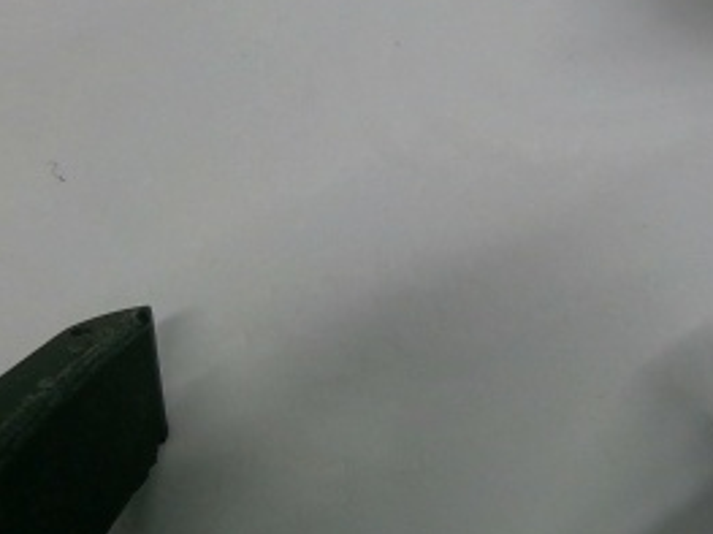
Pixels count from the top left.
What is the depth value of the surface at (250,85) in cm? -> 13.7 cm
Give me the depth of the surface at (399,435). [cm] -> 9.9 cm
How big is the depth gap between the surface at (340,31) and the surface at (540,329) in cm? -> 3.7 cm
